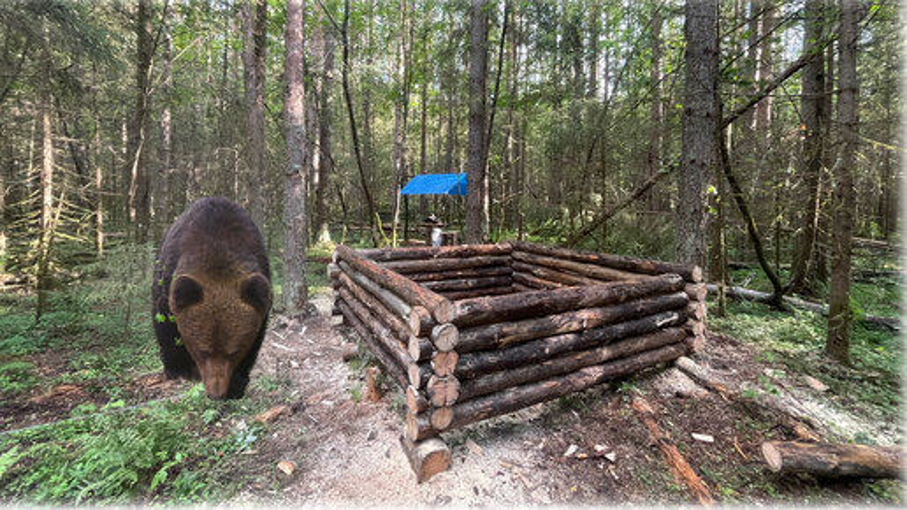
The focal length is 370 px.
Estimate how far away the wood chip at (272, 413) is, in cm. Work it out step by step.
Edge pixels: (256, 422), (289, 406)
True size ≈ 31.2 cm
Size in pixels = √((289 − 256)² + (422 − 406)²) = 37 px
Depth = focal length × true size ÷ size in pixels = 370 × 31.2 ÷ 37 = 312.0 cm
